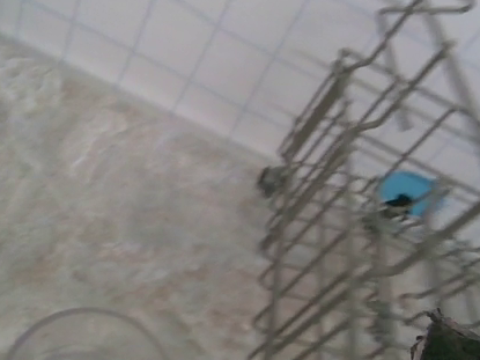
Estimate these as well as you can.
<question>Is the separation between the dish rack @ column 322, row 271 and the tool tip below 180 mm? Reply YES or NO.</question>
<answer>NO.</answer>
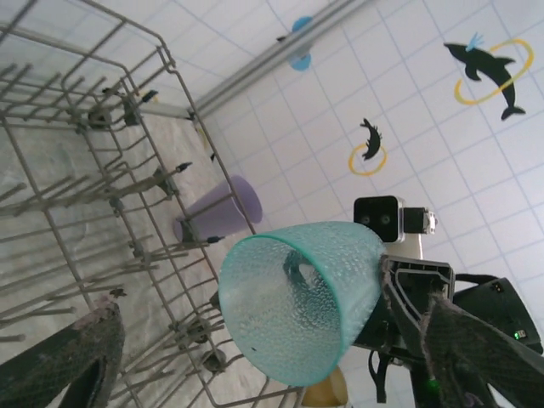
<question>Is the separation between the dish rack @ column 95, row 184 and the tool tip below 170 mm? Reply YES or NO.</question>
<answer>NO.</answer>
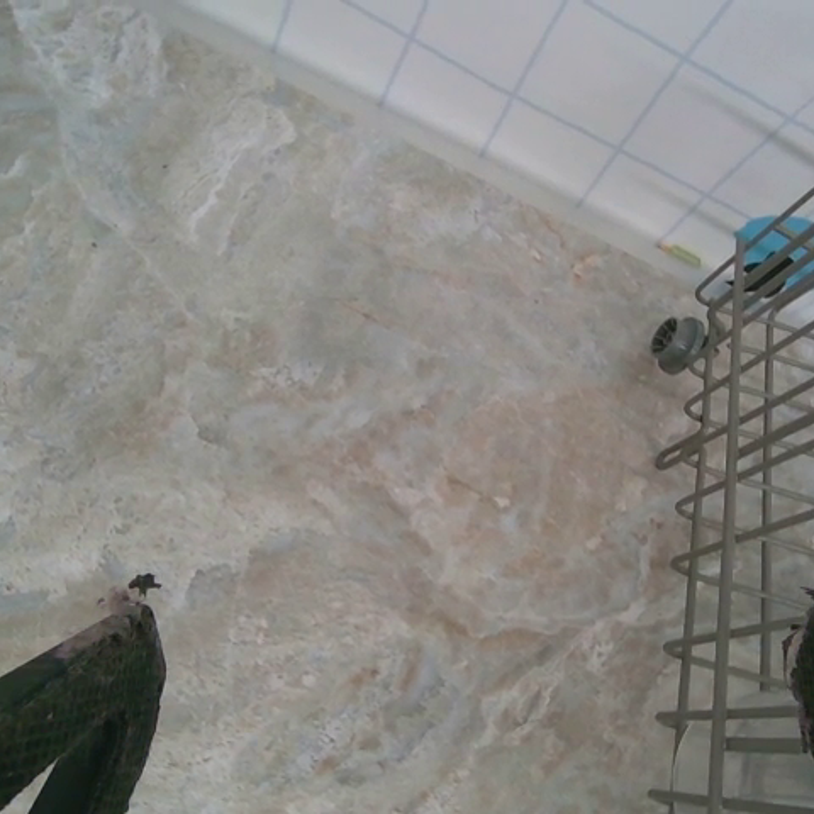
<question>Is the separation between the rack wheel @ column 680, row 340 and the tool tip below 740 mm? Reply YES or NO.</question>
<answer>YES.</answer>
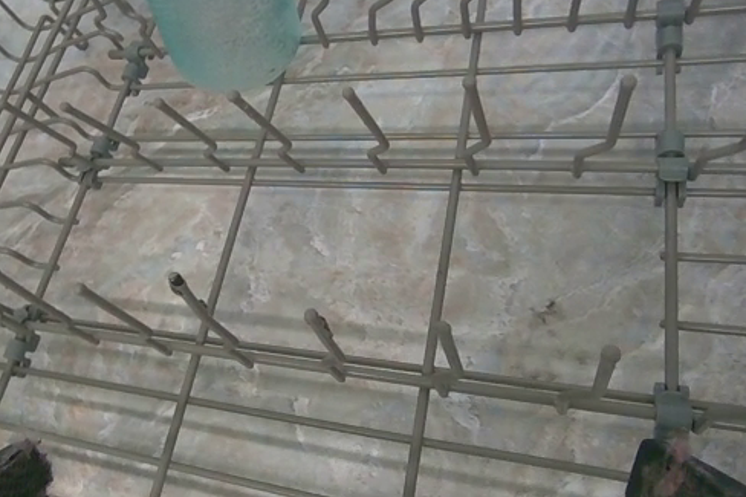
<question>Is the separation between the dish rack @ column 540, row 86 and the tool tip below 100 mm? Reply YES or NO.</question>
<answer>NO.</answer>
